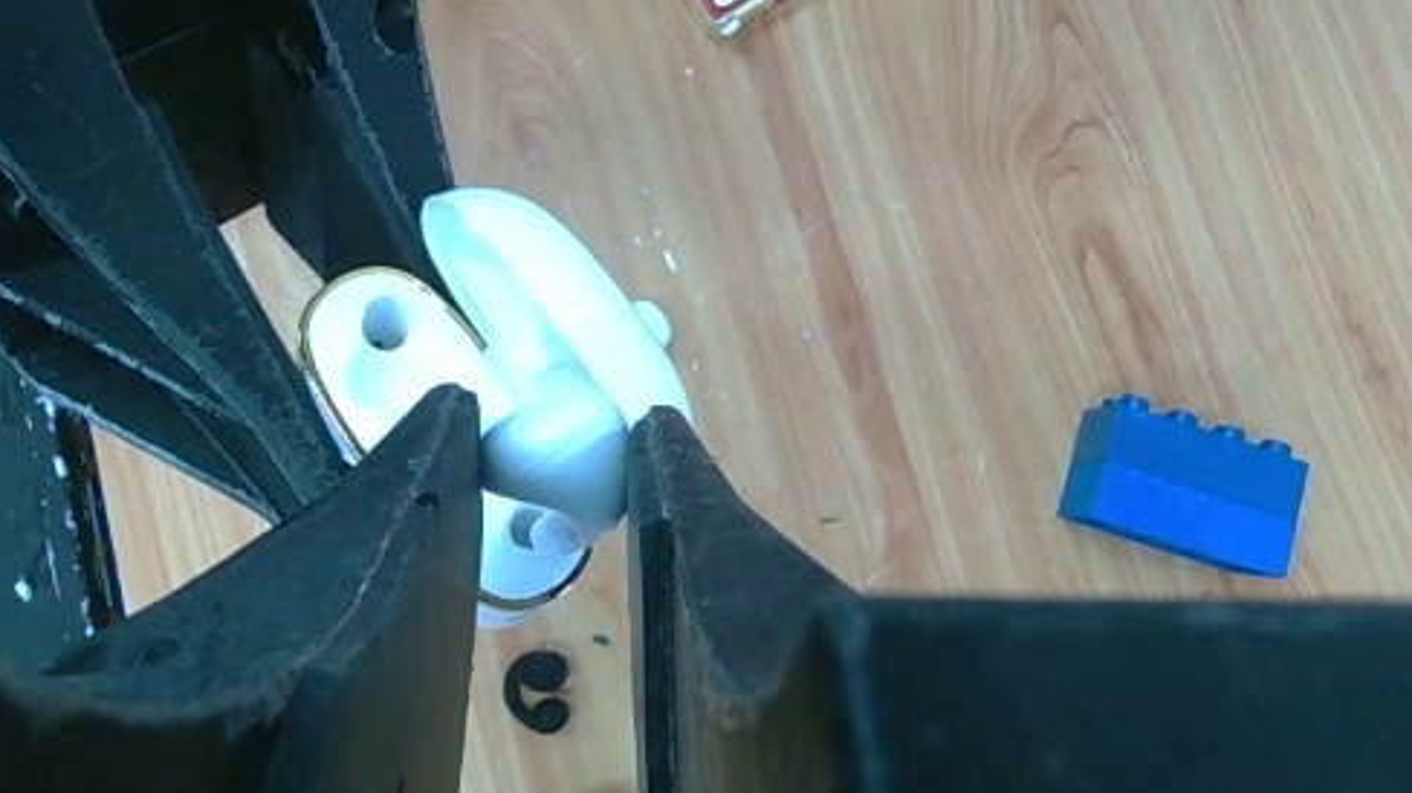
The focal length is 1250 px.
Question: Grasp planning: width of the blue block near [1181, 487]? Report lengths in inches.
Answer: I'd put it at 1.7 in.

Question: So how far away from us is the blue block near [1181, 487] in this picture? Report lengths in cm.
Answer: I'd estimate 39.5 cm.

